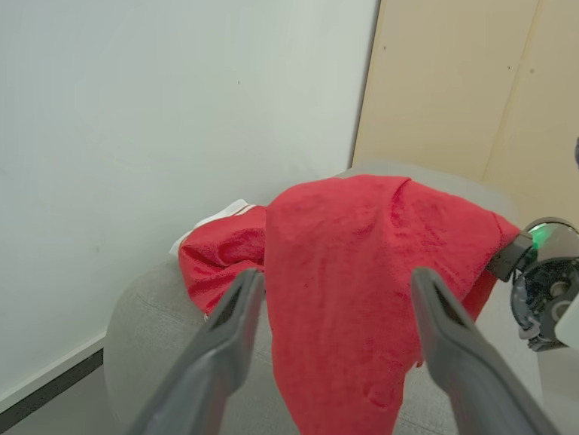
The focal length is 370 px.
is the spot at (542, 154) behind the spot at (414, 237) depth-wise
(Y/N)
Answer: Y
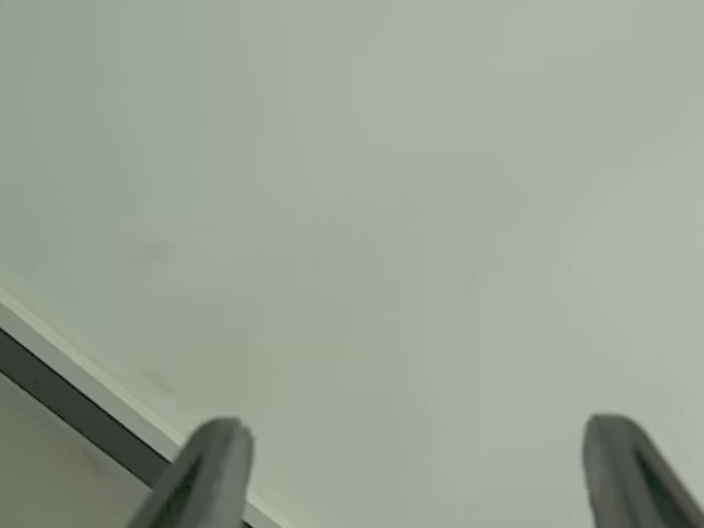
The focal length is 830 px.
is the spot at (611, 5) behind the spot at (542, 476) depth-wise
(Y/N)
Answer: N
